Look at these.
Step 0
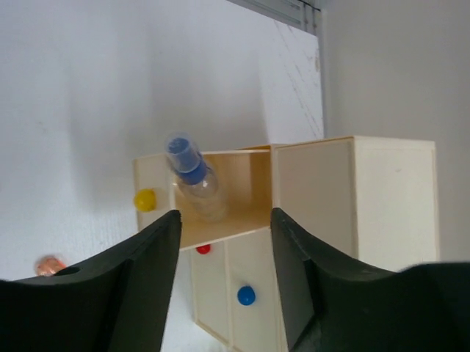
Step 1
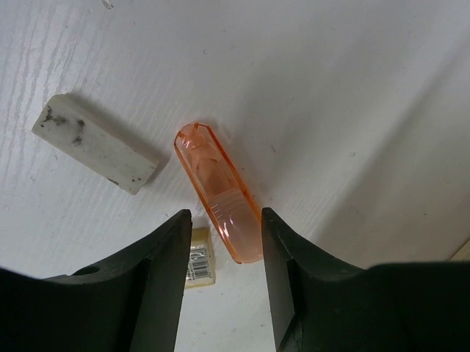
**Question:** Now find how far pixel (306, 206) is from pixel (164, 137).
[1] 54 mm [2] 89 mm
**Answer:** 2

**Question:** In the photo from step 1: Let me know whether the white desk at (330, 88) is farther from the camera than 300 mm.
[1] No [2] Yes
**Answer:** 1

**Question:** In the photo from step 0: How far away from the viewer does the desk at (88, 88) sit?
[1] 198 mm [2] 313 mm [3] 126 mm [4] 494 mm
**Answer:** 2

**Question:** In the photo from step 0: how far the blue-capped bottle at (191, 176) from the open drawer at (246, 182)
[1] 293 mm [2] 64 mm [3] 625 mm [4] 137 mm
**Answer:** 4

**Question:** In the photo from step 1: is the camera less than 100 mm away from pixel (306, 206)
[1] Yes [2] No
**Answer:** 2

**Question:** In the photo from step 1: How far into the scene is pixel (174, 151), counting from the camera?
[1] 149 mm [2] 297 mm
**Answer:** 1

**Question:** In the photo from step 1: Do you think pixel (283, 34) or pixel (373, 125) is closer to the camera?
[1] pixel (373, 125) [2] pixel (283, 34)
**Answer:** 2

